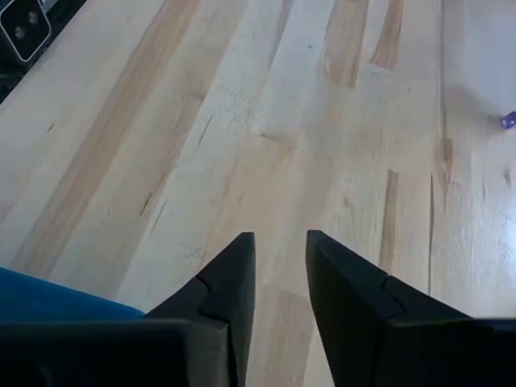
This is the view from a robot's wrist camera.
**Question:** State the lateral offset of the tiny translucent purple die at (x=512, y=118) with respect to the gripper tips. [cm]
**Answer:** 27.3 cm to the right

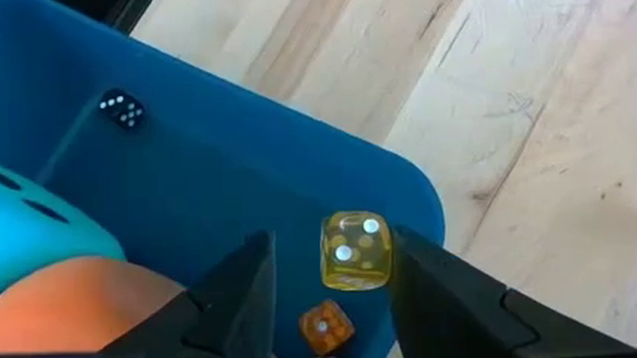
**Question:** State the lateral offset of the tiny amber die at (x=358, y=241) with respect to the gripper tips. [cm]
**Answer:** 0.3 cm to the right

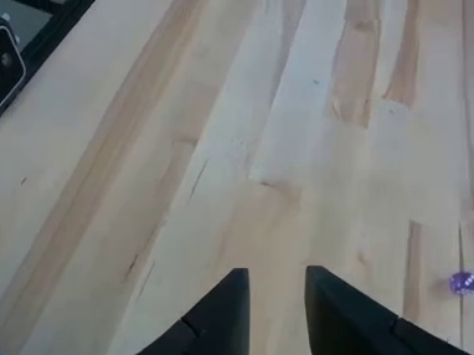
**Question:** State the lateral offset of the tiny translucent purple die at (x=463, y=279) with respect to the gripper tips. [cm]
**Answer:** 14.6 cm to the right

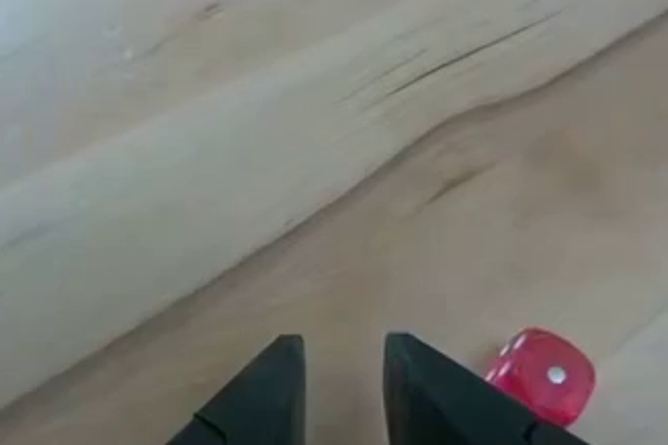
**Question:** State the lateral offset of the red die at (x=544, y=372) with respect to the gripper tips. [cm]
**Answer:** 3.6 cm to the right

